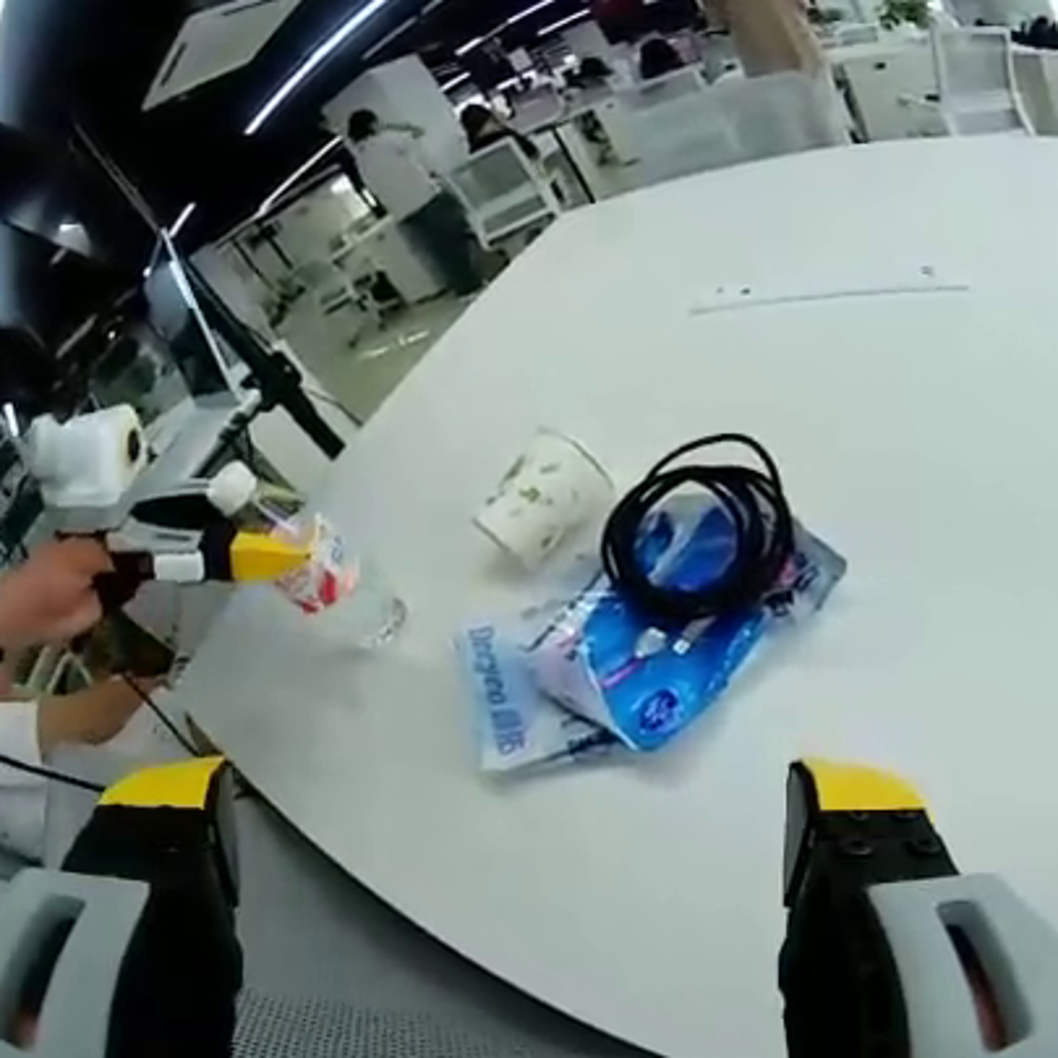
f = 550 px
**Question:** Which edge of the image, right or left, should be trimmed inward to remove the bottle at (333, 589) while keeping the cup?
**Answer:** left

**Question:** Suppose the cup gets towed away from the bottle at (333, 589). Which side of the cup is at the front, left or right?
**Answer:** right

